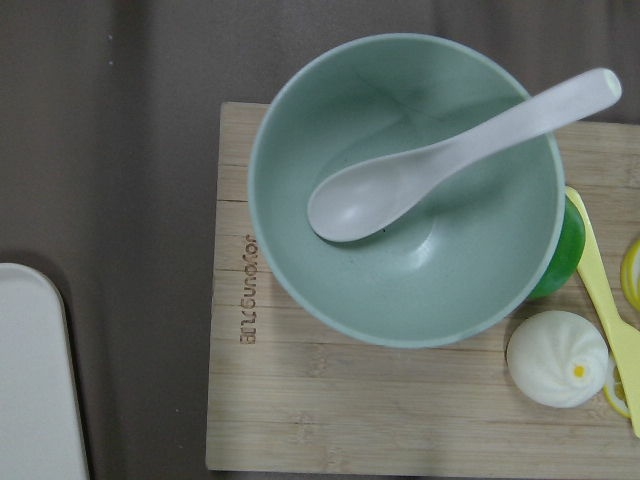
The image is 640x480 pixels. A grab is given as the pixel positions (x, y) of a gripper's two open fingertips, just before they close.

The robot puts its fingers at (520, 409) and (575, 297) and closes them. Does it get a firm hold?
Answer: Yes

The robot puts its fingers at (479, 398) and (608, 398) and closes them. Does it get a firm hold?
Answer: No

